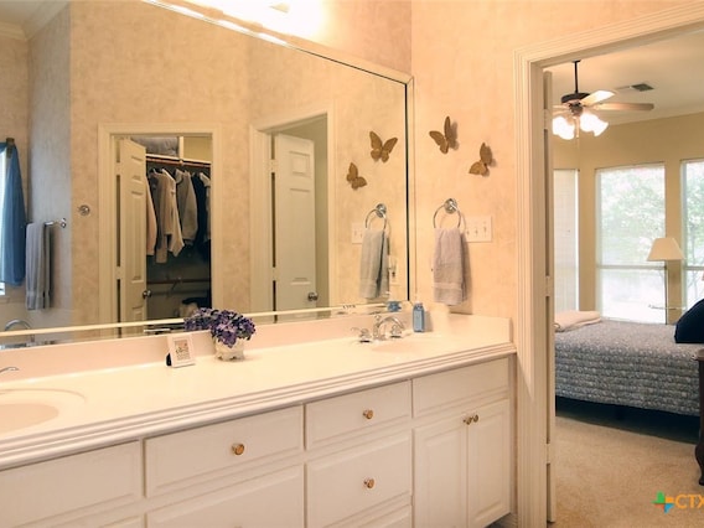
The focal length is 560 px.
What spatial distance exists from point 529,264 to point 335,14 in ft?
4.67

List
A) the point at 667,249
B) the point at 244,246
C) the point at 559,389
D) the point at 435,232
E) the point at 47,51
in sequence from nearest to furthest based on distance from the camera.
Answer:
the point at 47,51 → the point at 244,246 → the point at 435,232 → the point at 559,389 → the point at 667,249

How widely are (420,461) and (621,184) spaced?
5.29 m

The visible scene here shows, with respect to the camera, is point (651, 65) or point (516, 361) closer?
point (516, 361)

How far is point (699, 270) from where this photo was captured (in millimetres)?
5663

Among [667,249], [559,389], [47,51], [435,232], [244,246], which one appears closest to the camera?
[47,51]

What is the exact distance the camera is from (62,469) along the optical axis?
48.0 inches

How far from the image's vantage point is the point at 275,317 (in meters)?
2.30

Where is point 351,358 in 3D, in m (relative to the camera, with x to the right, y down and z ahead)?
(0.00, 0.35, 2.06)

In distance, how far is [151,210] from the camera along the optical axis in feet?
6.47

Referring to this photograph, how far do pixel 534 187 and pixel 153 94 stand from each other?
1584 mm

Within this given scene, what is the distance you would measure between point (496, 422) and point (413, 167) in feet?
4.29

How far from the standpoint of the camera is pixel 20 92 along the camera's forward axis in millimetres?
1691

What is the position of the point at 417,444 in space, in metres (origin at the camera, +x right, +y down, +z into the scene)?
(0.23, 0.65, 2.00)

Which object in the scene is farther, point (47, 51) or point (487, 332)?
point (487, 332)

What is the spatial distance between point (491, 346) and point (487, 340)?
0.33 feet

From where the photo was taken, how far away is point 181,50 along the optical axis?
2033 mm

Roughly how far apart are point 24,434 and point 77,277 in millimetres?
738

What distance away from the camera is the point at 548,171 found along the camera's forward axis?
2537 mm

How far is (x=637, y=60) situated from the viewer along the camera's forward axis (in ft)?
14.3

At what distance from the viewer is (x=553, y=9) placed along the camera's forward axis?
7.65 feet

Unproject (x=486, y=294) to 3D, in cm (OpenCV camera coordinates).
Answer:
(62, 14, 256)

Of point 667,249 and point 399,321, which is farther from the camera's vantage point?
point 667,249
